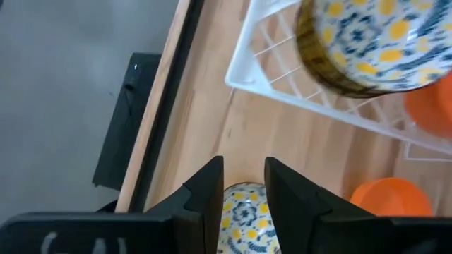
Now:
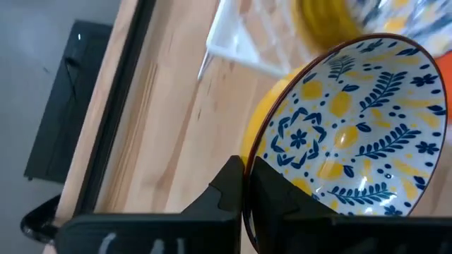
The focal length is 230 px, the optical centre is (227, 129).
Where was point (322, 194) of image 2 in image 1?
hidden
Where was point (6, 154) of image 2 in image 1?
[79, 164]
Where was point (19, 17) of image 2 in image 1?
[93, 51]
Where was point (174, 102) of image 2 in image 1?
[207, 123]
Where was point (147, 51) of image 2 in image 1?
[185, 81]
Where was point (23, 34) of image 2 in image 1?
[95, 64]
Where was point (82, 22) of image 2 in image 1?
[137, 54]
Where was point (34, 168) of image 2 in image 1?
[99, 177]
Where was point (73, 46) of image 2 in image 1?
[130, 74]
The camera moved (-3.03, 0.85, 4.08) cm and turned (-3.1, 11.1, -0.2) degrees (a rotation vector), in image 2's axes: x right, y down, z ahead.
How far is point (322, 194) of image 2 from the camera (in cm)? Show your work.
In image 1: hidden, so can't triangulate
Depth ~ 15.1 cm
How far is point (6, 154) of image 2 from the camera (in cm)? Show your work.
In image 1: (79, 164)
Lens distortion: small
Without the rotation = (79, 164) rotated by (3.1, -11.1, 0.2) degrees = (7, 155)
Shift in x = 7 - 6 = 1 px, too small to triangulate
Depth ~ 98.1 cm
